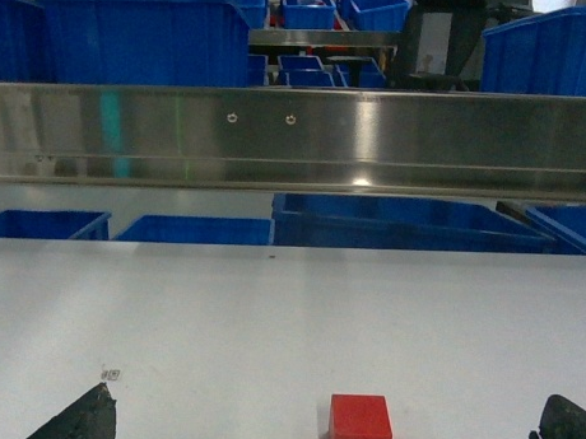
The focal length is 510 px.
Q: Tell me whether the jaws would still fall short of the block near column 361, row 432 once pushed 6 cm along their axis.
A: Yes
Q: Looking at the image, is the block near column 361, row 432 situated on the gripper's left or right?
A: right
